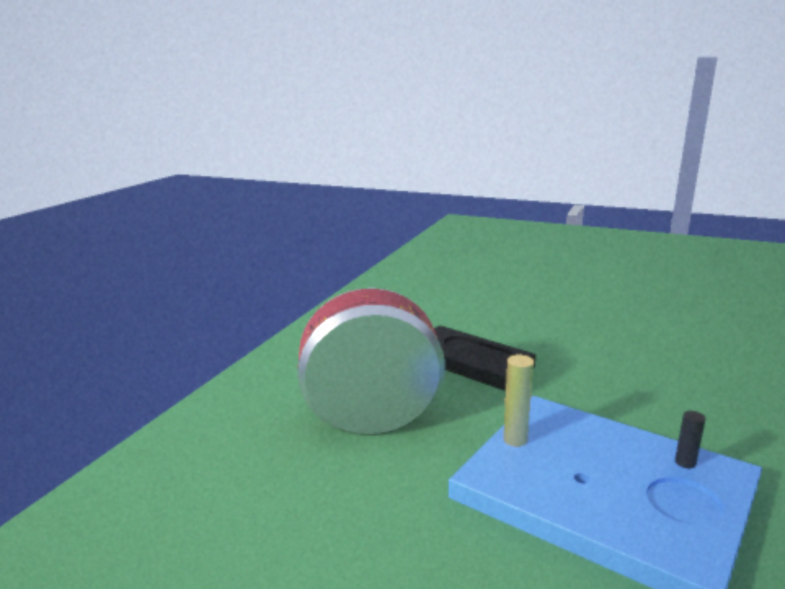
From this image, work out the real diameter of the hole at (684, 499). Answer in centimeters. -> 3cm
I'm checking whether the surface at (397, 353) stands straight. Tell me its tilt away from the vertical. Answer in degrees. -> 0 degrees
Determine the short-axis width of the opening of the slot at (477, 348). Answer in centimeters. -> 2cm
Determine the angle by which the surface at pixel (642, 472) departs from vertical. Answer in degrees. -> 90 degrees
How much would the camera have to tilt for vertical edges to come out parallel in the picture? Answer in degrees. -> 21 degrees
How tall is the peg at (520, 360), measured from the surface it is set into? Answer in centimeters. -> 5cm
